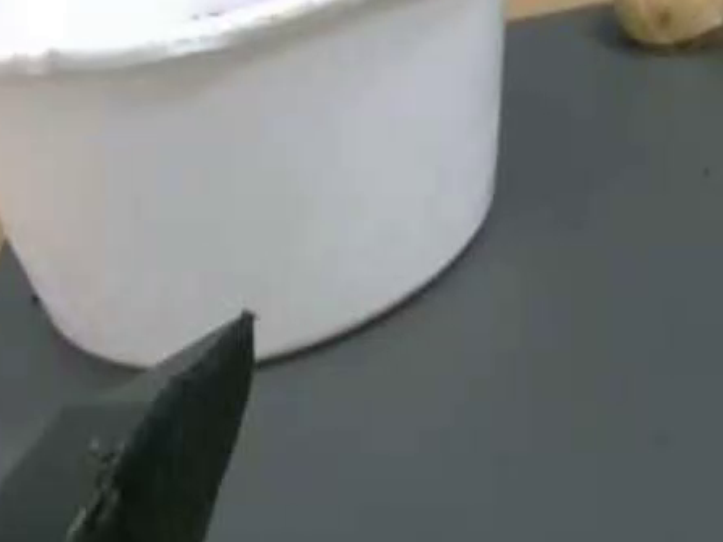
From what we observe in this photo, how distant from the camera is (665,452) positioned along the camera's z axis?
20.7 centimetres

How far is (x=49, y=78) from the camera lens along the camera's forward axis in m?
0.224

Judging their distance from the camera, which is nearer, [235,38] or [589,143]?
[235,38]

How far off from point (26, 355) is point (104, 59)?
4.99 inches

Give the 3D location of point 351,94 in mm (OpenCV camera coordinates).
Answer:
(-2, -38, 237)

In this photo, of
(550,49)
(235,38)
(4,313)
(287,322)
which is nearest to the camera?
(235,38)

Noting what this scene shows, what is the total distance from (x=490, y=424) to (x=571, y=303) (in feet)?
0.188

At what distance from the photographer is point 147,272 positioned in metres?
0.253

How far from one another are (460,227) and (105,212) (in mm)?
120

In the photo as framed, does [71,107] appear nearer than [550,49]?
Yes

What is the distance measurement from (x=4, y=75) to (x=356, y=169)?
95mm

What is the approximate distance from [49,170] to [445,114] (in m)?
0.119

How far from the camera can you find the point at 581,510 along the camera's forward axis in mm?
199

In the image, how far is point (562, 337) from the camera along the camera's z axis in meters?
0.256

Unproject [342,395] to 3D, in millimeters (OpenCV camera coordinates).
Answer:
(-5, 30, 255)

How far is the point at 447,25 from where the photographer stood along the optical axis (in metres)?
0.251

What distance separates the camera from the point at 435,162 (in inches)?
10.61

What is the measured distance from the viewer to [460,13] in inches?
10.04

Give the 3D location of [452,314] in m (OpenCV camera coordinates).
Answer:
(0.033, 0.011, 0.277)

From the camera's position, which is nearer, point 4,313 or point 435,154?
point 435,154

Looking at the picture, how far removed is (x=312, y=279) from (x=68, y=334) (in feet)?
0.310

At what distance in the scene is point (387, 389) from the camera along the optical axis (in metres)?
0.253

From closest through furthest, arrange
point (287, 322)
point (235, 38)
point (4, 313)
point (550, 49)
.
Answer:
point (235, 38), point (287, 322), point (4, 313), point (550, 49)
